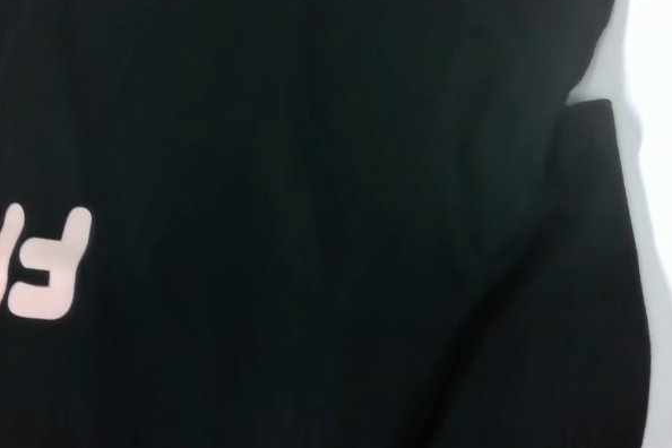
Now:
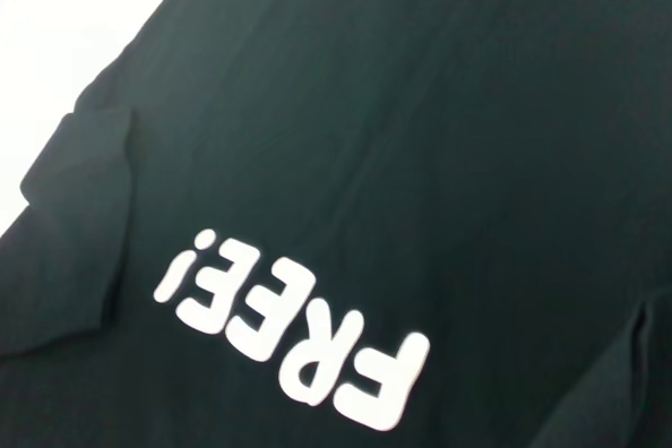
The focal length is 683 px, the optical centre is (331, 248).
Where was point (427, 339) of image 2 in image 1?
[89, 213]
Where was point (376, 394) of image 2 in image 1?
[46, 283]
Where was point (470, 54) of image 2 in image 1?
out of view
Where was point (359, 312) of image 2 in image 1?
[18, 205]
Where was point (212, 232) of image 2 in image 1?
out of view
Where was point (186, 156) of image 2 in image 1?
out of view
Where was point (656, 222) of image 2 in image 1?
[278, 27]
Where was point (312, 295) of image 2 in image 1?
out of view
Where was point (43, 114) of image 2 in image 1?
out of view
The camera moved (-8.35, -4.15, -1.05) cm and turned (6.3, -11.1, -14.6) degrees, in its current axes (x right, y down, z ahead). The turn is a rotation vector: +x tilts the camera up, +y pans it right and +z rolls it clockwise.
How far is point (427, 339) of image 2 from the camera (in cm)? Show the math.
Same point in image 1: (89, 213)
Lens distortion: small
With the camera's turn undone = (89, 213) rotated by (-6.3, 11.1, 14.6) degrees = (236, 247)
Shift in x = 236 - 427 = -191 px
Pixels from centre = 236 - 331 = -95 px
Depth = (focal length · move right - pixels from centre · move ahead) / shift = (683 · (-8.35) - (-95) · (-1.05)) / (-191) = (-5703.05 - 99.75) / (-191) = -5802.8 / (-191) = 30.4 cm
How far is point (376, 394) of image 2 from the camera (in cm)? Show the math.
Same point in image 1: (46, 283)
Lens distortion: small
With the camera's turn undone = (46, 283) rotated by (-6.3, 11.1, 14.6) degrees = (180, 301)
Shift in x = 180 - 376 = -196 px
Pixels from centre = 180 - 331 = -151 px
Depth = (focal length · move right - pixels from centre · move ahead) / shift = (683 · (-8.35) - (-151) · (-1.05)) / (-196) = (-5703.05 - 158.55) / (-196) = -5861.6 / (-196) = 29.9 cm
